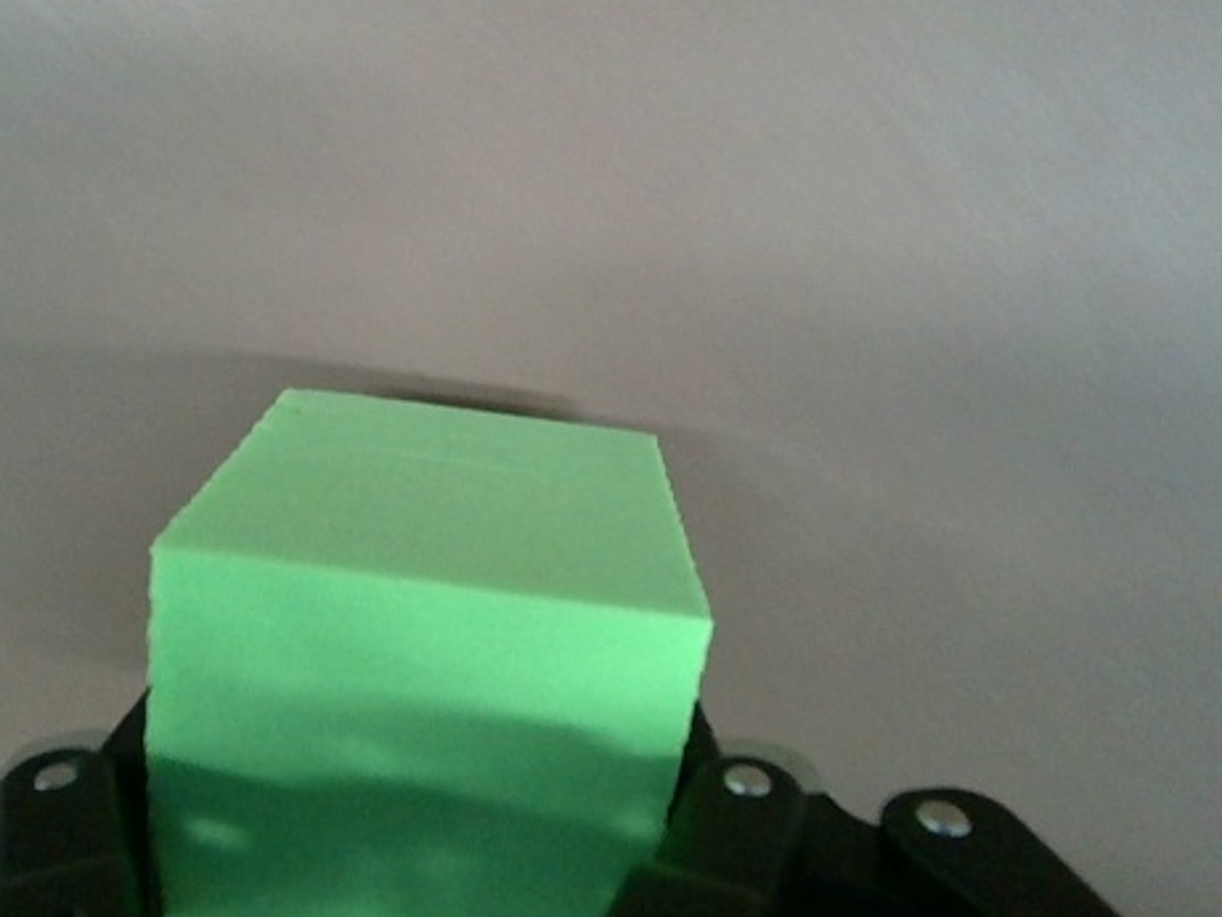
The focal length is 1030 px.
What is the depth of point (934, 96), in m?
0.17
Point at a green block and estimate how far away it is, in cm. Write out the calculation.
Pixel: (430, 621)
Endpoints: (152, 669), (701, 669)
Apparent size = 701 - 152 = 549 px
Physical size ≈ 5.8 cm
Distance = focal length · physical size / apparent size = 1030 · 5.8 / 549 = 10.9 cm
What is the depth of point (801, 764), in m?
0.19
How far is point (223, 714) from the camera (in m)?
0.11
